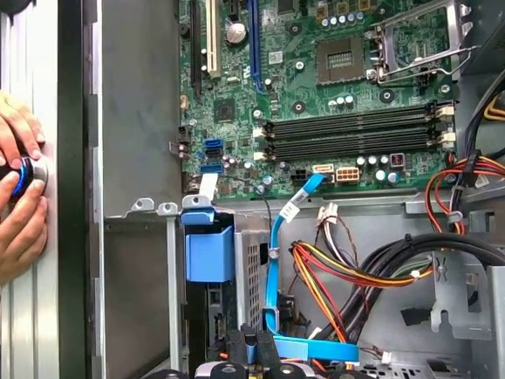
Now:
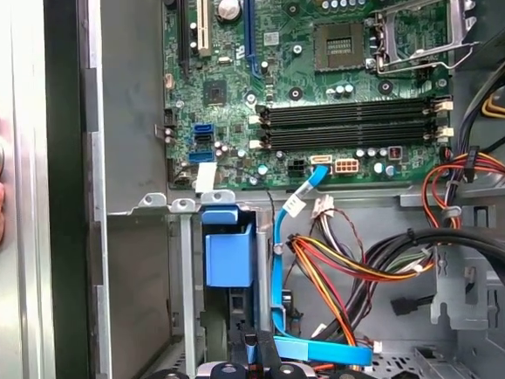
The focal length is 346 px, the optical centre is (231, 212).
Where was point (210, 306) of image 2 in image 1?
[191, 299]
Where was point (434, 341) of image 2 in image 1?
[449, 355]
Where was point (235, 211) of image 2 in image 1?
[211, 213]
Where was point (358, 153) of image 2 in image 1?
[359, 161]
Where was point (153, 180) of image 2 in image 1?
[166, 191]
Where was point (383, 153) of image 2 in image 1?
[384, 160]
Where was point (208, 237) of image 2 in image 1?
[187, 236]
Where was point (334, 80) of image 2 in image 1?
[336, 92]
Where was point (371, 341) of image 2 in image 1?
[380, 352]
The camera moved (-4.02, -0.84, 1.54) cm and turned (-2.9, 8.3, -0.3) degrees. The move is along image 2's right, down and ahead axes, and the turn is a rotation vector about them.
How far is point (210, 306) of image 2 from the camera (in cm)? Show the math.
In image 1: (191, 299)
Lens distortion: small
With the camera's turn undone = (191, 299) rotated by (2.9, -8.3, 0.3) degrees = (139, 282)
Disparity in x = 139 - 210 = -71 px
Pixels from centre = 139 - 231 = -92 px
Depth = (focal length · move right - pixels from centre · move ahead) / disparity = (346 · (-4.02) - (-92) · 1.54) / (-71) = (-1390.92 - (-141.68)) / (-71) = -1249.24 / (-71) = 17.6 cm
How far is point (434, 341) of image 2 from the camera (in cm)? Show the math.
In image 1: (449, 355)
Lens distortion: small
With the camera's turn undone = (449, 355) rotated by (2.9, -8.3, 0.3) degrees = (381, 326)
Disparity in x = 381 - 434 = -53 px
Pixels from centre = 381 - 231 = 150 px
Depth = (focal length · move right - pixels from centre · move ahead) / disparity = (346 · (-4.02) - 150 · 1.54) / (-53) = (-1390.92 - 231) / (-53) = -1621.92 / (-53) = 30.6 cm
